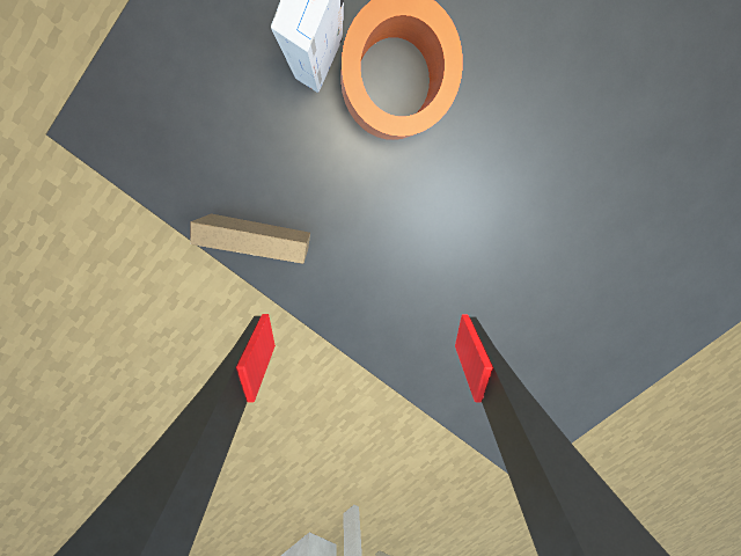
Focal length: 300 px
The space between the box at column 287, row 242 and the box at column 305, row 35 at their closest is 14.5 cm.
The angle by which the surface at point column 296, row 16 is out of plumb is 90 deg.
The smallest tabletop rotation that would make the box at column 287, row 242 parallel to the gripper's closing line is 12 deg.
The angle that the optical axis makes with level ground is 68 deg.
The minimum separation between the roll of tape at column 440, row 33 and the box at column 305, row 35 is 0.8 cm.
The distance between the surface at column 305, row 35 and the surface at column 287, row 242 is 17.1 cm.
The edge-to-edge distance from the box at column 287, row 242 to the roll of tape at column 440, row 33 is 12.9 cm.
